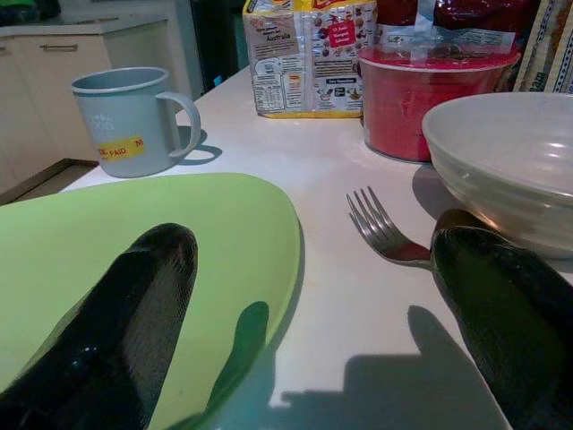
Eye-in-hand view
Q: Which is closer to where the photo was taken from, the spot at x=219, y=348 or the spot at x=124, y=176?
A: The spot at x=219, y=348, I think.
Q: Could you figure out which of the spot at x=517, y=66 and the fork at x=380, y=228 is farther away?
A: The spot at x=517, y=66 is farther.
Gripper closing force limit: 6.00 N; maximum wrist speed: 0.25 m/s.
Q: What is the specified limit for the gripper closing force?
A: The gripper closing force limit is 6.00 N.
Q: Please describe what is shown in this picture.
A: Two dark gripper fingers frame a white tabletop that holds several pieces of tableware and some packaged goods, with cabinets visible in the background.
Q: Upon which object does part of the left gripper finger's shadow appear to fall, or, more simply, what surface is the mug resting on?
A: The white tabletop
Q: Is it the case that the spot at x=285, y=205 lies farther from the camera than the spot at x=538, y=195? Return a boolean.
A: True
